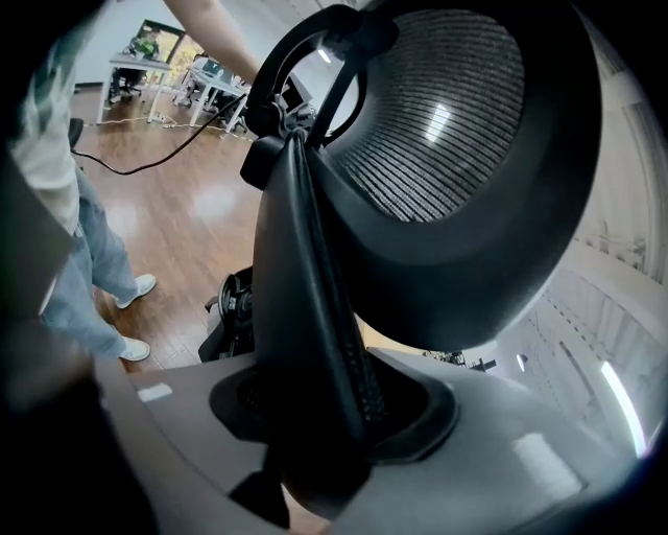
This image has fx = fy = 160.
What's the z-distance of pixel (237,259) from the camera?
[A] 22.7 inches
[B] 45.9 inches
[B] 45.9 inches

Check: pixel (239,167) nearer than 39 inches to camera?
[A] No
[B] Yes
[A] No

Give me the depth of pixel (205,224).
[A] 43.6 inches
[B] 86.3 inches
[A] 43.6 inches

Is pixel (204,253) at a shallower depth than pixel (204,302)?
[A] No
[B] Yes
[A] No

